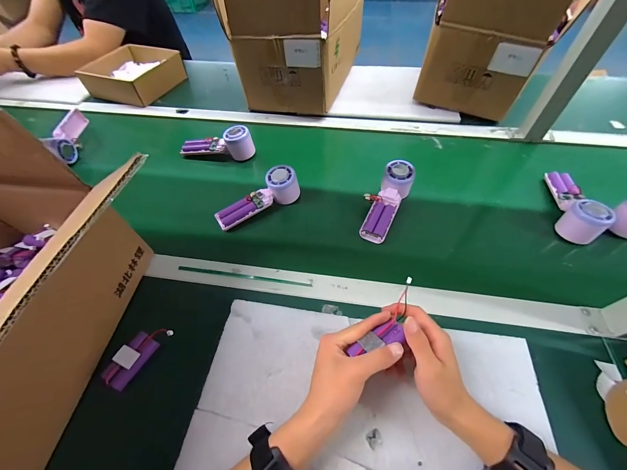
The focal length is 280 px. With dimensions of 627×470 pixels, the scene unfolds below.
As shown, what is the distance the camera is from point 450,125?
0.670 m

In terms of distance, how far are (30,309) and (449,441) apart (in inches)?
18.01

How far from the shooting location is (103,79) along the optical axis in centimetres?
80.3

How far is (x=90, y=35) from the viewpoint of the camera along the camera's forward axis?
2.879ft

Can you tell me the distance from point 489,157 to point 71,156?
3.242ft

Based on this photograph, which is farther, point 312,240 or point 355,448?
point 312,240

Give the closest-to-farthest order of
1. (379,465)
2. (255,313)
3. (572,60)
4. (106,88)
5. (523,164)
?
1. (379,465)
2. (255,313)
3. (572,60)
4. (523,164)
5. (106,88)

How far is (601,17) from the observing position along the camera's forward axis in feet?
1.498

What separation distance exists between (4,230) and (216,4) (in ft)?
1.906

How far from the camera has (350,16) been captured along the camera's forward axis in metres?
0.668

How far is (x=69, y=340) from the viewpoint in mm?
327

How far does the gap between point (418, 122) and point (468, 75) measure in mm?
132

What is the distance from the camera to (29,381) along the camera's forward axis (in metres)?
0.280

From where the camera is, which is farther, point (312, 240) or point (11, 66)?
point (11, 66)

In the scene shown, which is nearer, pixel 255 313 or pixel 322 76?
pixel 255 313

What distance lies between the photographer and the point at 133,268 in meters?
0.426

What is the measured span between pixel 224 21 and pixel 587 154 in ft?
2.755

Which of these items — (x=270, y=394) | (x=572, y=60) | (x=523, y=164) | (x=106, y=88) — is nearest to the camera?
(x=270, y=394)

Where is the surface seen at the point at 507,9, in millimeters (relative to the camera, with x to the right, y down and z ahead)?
(365, -425, 527)

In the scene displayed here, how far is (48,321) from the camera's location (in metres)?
0.300

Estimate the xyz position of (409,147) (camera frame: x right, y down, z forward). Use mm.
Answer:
(270, -246, 786)

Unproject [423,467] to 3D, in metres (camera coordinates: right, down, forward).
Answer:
(0.119, 0.251, 0.302)

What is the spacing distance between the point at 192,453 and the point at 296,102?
0.689m
